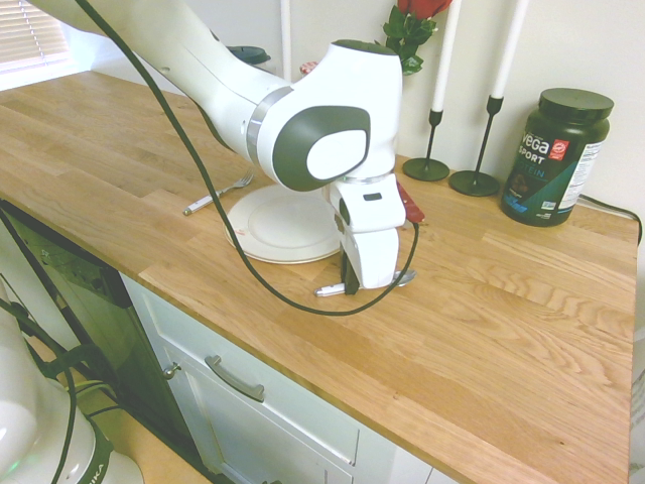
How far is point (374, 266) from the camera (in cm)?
45.6
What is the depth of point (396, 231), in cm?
45.1
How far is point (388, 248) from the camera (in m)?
0.449
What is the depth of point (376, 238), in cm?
44.5
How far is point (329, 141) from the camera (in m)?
0.360
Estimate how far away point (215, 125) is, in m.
0.430
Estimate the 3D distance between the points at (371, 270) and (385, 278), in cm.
2.4
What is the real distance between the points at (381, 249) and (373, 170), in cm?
8.8
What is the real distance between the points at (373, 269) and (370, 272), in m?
0.005
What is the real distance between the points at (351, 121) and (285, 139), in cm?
6.4
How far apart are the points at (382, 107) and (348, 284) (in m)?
0.273
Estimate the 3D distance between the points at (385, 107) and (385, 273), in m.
0.184
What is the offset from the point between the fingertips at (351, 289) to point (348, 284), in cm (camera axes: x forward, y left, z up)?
-2.8, 0.6, 1.1
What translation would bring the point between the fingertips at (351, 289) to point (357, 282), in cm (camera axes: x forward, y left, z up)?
-2.7, -0.7, 1.4
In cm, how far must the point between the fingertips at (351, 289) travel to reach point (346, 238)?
12.2
